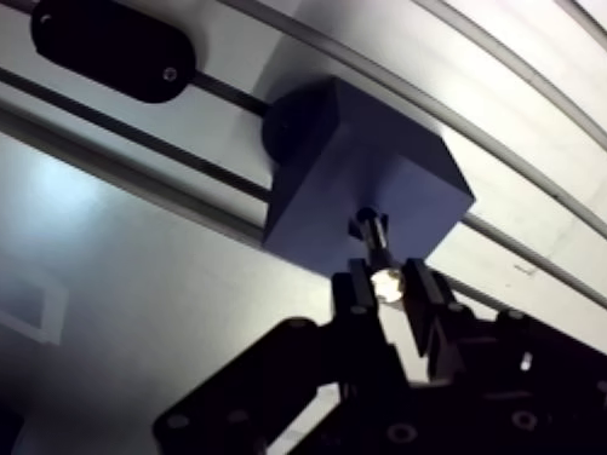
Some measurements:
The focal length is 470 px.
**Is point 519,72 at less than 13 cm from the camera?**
Nope

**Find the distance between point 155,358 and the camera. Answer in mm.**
369 mm

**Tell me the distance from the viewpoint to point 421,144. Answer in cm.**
22.4 cm

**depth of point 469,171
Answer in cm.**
27.4 cm

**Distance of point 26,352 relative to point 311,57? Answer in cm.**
37.0 cm

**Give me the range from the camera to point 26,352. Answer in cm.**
37.7 cm

